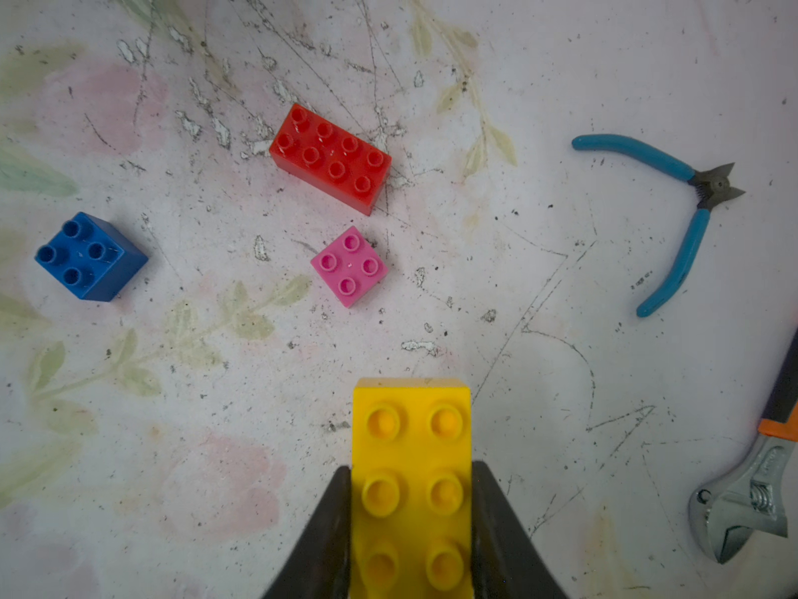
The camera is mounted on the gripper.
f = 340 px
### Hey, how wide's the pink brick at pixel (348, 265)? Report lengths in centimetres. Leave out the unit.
3.1

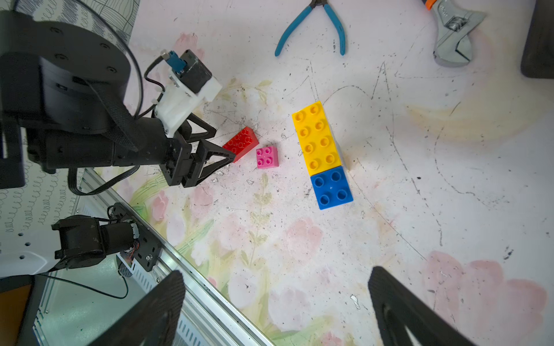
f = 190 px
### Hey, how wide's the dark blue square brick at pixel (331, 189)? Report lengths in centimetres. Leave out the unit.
3.0

